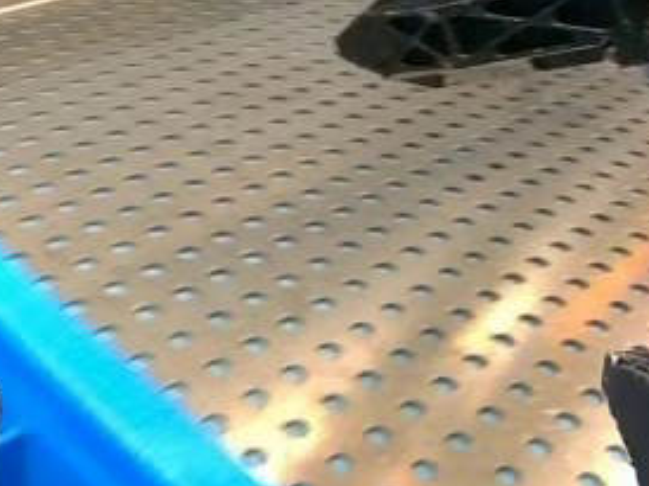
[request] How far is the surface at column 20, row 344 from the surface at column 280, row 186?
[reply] Estimated: 18.8 cm.
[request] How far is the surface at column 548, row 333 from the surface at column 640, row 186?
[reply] Estimated: 11.1 cm.
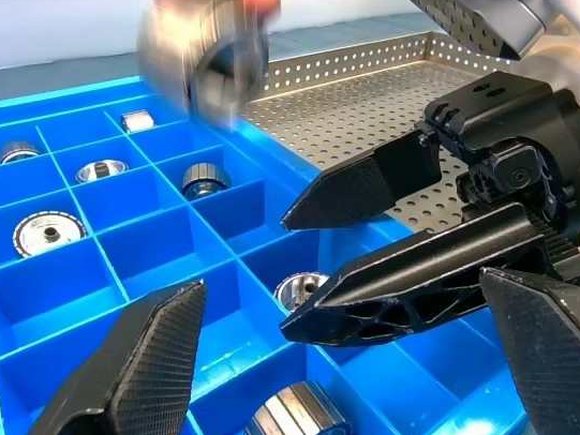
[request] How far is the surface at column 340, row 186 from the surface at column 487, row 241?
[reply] Estimated: 7.8 cm.
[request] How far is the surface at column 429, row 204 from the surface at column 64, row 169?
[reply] Estimated: 25.6 cm.
